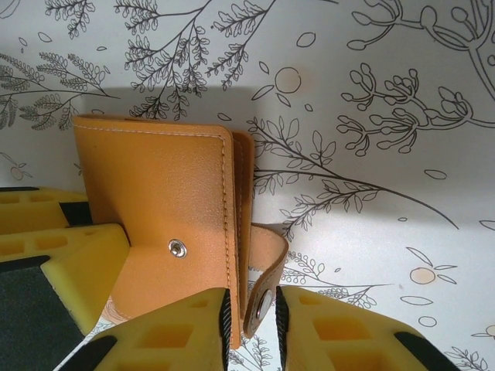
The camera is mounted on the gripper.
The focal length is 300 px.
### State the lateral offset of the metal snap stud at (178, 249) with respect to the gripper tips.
left 3.1 cm

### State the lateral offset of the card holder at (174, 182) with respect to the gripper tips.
left 2.9 cm

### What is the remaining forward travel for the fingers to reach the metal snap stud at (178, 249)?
~3.3 cm

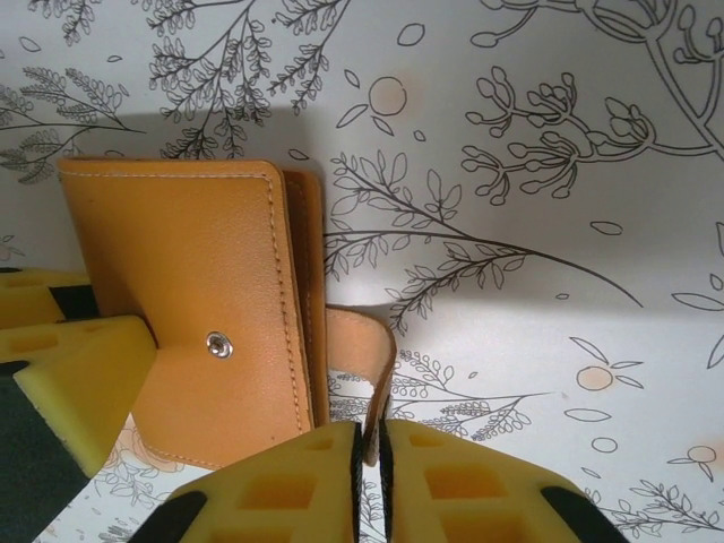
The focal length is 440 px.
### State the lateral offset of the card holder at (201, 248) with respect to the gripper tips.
left 4.4 cm

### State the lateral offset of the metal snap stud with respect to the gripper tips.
left 4.3 cm

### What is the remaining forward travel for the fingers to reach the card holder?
~3.8 cm

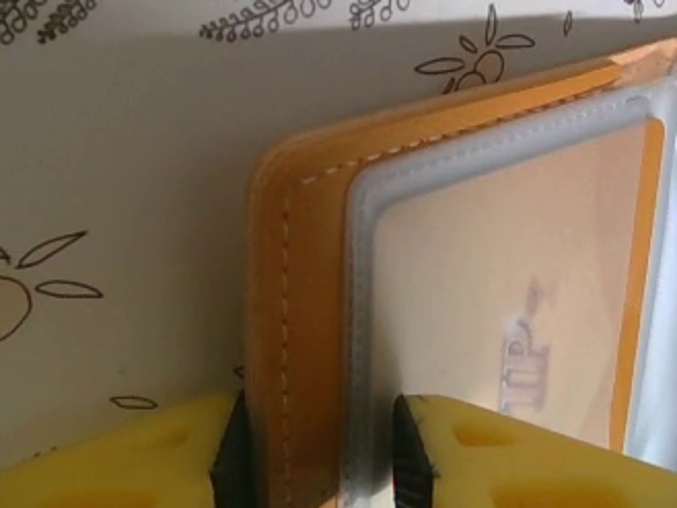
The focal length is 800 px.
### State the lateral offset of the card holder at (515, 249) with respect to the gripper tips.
right 2.4 cm

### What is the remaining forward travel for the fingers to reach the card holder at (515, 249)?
~1.6 cm

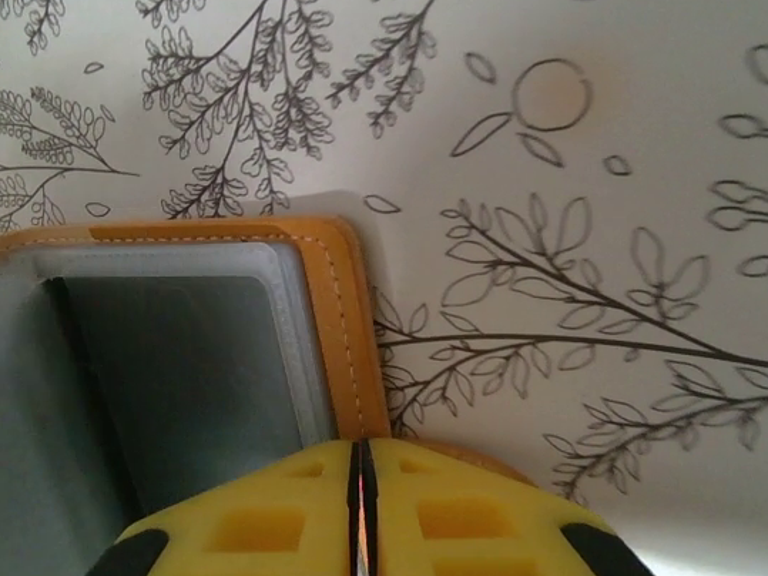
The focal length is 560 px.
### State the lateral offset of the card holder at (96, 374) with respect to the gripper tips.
left 5.6 cm

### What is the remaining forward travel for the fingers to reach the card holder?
~2.6 cm

